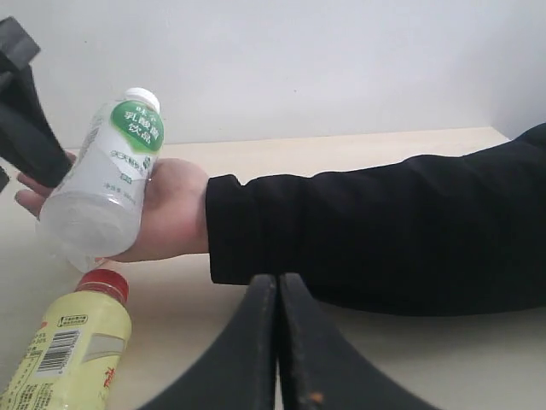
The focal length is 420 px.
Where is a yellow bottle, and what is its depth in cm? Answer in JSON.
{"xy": [66, 367], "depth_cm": 25.6}
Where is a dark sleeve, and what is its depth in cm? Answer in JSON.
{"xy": [425, 234], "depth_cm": 28.3}
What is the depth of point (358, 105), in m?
0.687
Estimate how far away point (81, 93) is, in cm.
64.7
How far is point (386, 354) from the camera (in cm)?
33.2
